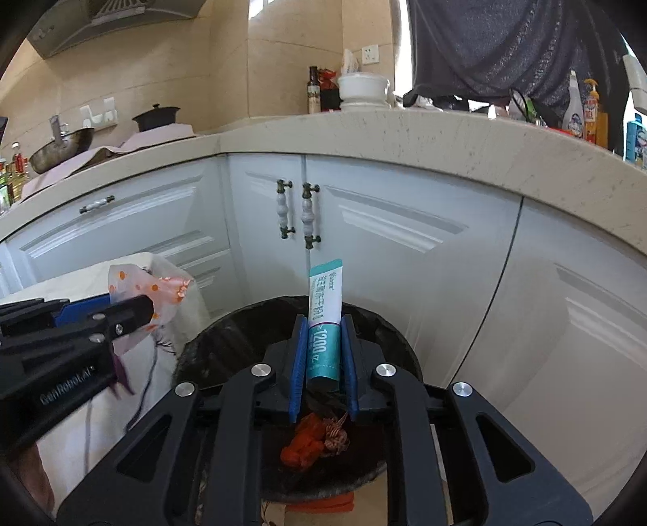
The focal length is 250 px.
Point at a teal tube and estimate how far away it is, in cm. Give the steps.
Location: (324, 333)
Edge pixels: (309, 325), (339, 326)
Span in the image = √((339 - 309)² + (326 - 325)²) = 30 px
Physical span ≈ 1.5 cm
Depth = focal length · physical span / span in the image = 250 · 1.5 / 30 = 12.5 cm
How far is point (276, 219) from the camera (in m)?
0.547
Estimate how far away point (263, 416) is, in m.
0.065
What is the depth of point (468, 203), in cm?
22.2
